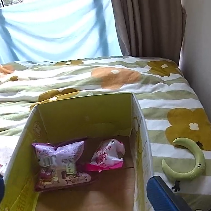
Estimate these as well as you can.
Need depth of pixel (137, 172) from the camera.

32.4 centimeters

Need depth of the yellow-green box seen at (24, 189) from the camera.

27.4 centimeters

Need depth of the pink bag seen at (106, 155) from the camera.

32.3 centimeters

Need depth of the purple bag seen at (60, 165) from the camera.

29.5 centimeters

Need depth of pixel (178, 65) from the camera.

134.0 centimeters

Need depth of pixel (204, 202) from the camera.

45.0 centimeters

